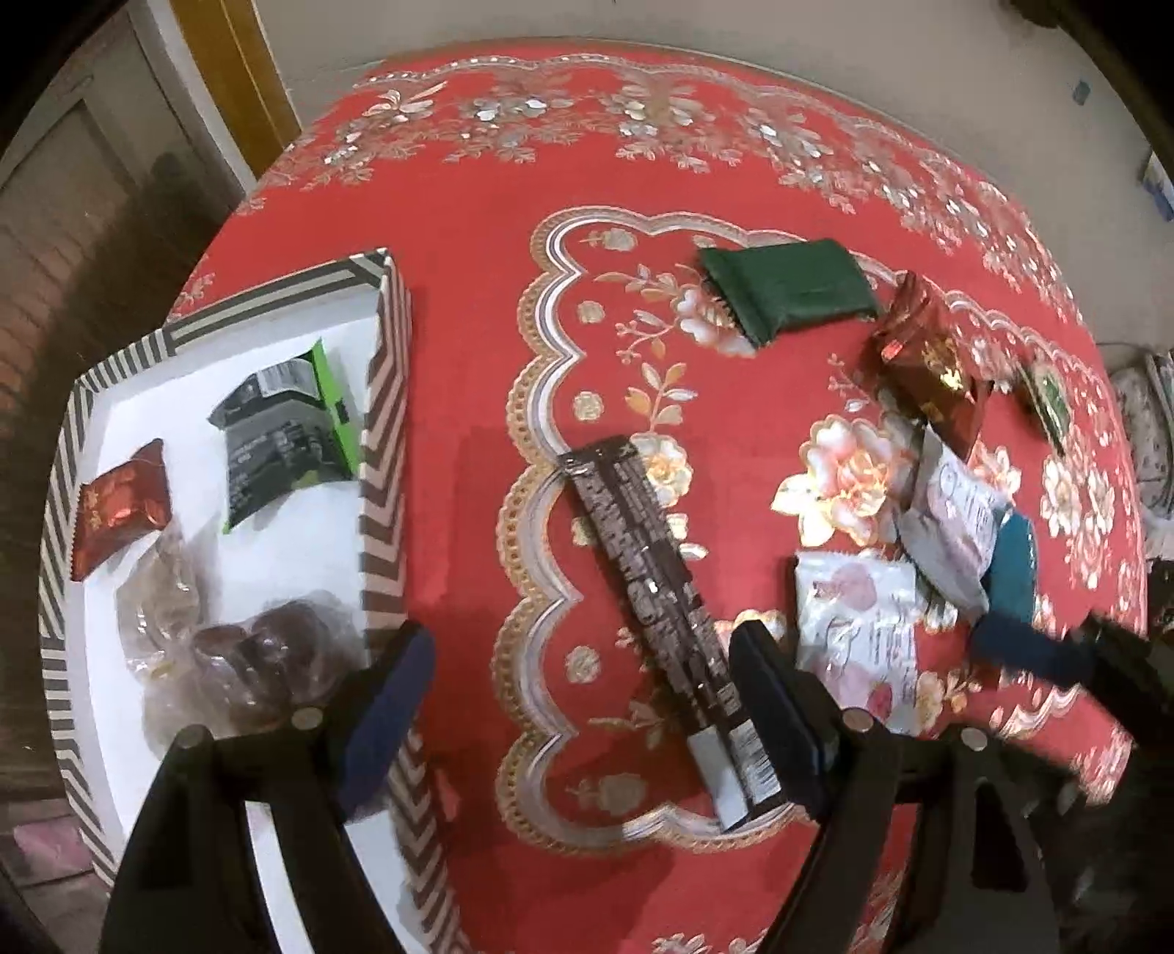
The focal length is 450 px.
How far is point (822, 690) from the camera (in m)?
0.079
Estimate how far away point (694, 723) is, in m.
0.127
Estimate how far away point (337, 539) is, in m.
0.144
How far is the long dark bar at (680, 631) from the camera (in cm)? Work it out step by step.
Real size: about 2.4 cm
Edge pixels: (643, 649), (711, 618)
Apparent size = sqrt((711 - 643)^2 + (649 - 618)^2) = 75 px
Distance = focal length * real size / apparent size = 450 * 2.4 / 75 = 14.4 cm
